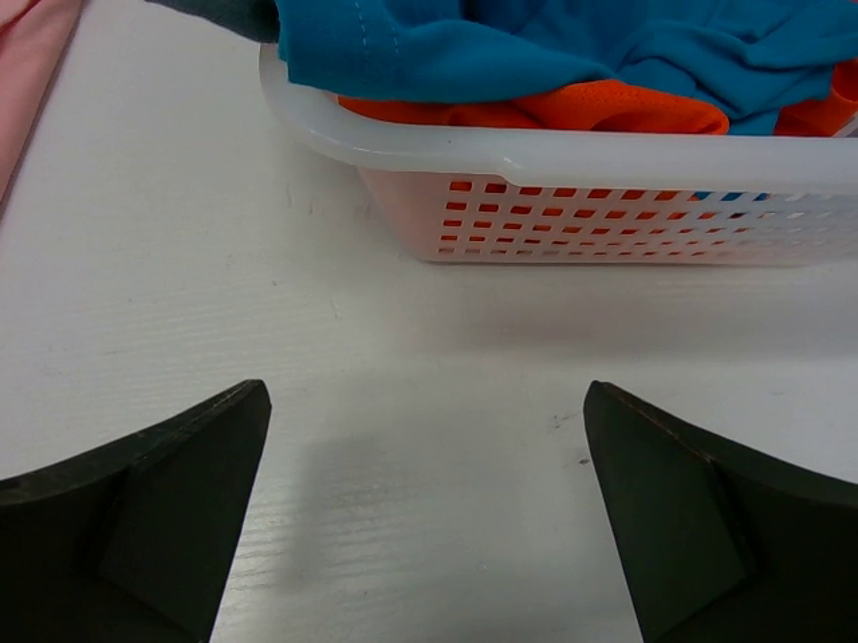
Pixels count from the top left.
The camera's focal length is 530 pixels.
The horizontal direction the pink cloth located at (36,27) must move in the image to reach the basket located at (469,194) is right.
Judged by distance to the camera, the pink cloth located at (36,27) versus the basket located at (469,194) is farther.
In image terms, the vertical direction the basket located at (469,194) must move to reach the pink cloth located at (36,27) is up.
